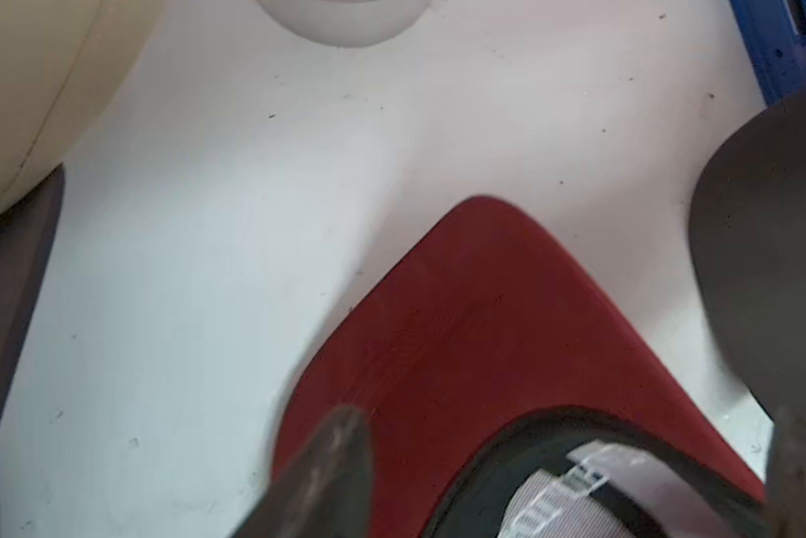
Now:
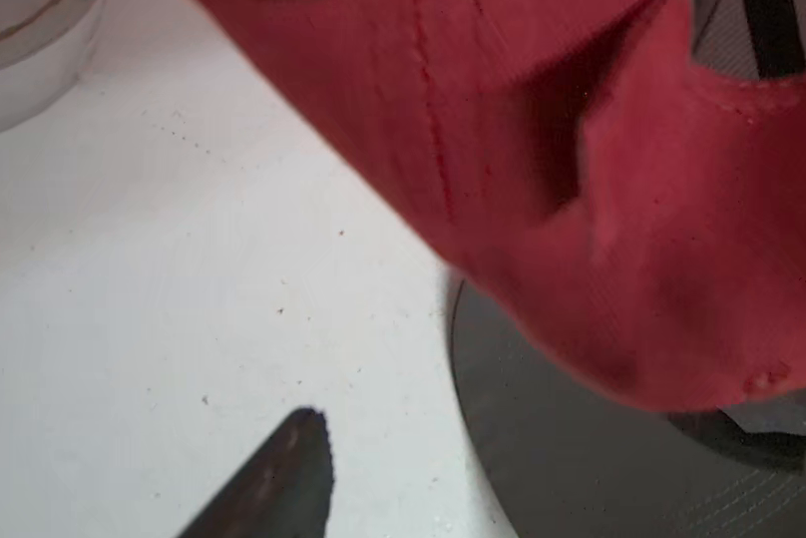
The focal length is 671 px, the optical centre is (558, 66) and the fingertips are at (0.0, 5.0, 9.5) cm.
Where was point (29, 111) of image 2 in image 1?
[401, 27]
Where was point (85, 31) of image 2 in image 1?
out of view
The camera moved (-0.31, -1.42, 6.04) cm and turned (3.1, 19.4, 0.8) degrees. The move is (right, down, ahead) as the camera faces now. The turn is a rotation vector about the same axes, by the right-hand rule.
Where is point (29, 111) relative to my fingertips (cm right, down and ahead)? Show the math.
Same point in image 1: (401, 27)
Lens distortion: small
Without the rotation = (401, 27) rotated by (-3.1, -19.4, -0.8) degrees = (130, 65)
Disparity in x = 130 - 29 = 101 px
Pixels from centre = 130 - 558 = -428 px
Depth = (focal length × move right - pixels from centre × move ahead) / disparity = (671 × (-0.31) - (-428) × 6.04) / 101 = (-208.01 - (-2585.12)) / 101 = 2377.11 / 101 = 23.5 cm
Right of the camera = (x - centre x) × depth / focal length = (29 - 558) × 23.5 / 671 = -18.5 cm
Down from the camera = (y - centre y) × depth / focal length = (111 - 66) × 23.5 / 671 = 1.6 cm
From the fingertips = (right, down, depth) - fingertips = (-18.5, 1.6, 23.5) - (0.0, 5.0, 9.5) = (-18.5, -3.4, 14.0) cm
Between the fingers? no
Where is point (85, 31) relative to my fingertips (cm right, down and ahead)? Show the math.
Same point in image 1: out of view, so can't triangulate
Depth by eye ≈ 22.7 cm
Right of the camera = (x - centre x) × depth / focal length = (85 - 558) × 22.7 / 671 = -16.0 cm
Down from the camera = (y - centre y) × depth / focal length = (31 - 66) × 22.7 / 671 = -1.2 cm
From the fingertips = (right, down, depth) - fingertips = (-16.0, -1.2, 22.7) - (0.0, 5.0, 9.5) = (-16.0, -6.2, 13.2) cm
Between the fingers? no
